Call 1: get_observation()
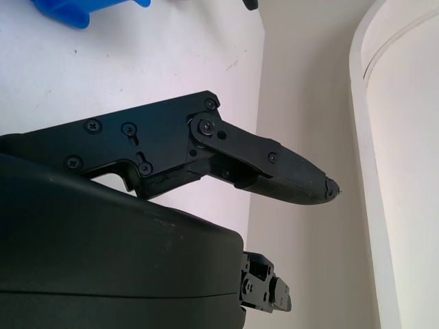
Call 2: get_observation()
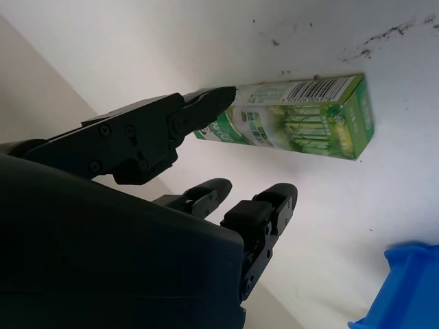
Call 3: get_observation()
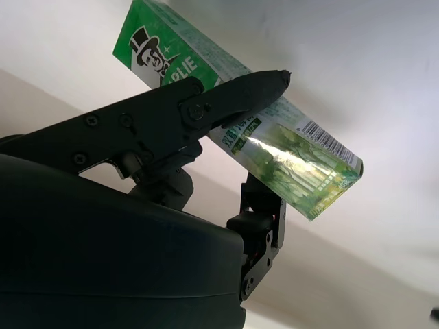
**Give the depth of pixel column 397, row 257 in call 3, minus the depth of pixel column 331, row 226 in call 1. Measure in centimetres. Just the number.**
-15.0

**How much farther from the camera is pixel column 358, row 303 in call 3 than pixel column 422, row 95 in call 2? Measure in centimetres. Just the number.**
64.7

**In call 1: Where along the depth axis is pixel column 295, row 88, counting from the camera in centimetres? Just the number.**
83.0

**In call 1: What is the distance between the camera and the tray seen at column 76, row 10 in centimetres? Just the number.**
21.3

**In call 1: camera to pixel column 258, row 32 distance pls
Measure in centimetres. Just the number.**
78.1

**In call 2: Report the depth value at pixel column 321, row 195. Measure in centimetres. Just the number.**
22.7

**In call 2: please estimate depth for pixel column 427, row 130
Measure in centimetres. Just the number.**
12.8

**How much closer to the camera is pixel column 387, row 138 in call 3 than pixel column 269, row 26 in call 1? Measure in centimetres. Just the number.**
73.5

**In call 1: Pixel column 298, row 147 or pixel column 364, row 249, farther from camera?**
pixel column 298, row 147

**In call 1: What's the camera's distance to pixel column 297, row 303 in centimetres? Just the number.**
57.3

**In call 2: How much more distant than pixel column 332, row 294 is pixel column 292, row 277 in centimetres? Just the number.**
8.3

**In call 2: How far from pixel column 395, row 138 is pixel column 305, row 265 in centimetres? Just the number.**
28.8

